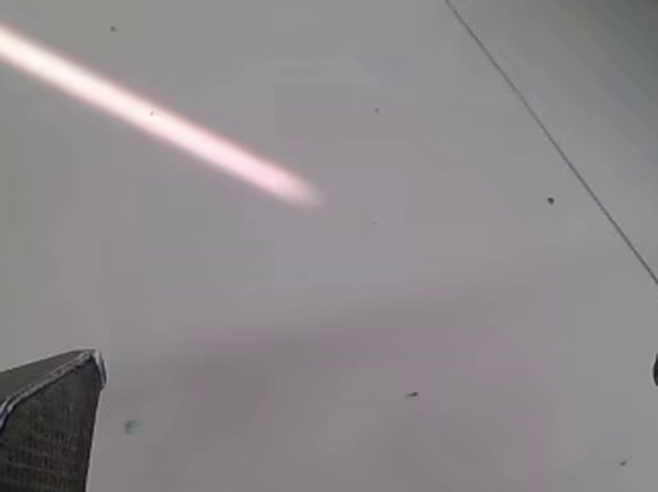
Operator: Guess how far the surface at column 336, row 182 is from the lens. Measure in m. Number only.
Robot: 0.285
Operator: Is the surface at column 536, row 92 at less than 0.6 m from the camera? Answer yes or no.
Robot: Yes.
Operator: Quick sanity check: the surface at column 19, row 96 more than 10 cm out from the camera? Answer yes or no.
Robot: Yes.
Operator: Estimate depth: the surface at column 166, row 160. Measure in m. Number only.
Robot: 0.266
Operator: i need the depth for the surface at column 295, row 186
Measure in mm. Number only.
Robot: 277
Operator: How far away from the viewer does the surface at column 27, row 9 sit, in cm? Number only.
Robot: 28.7
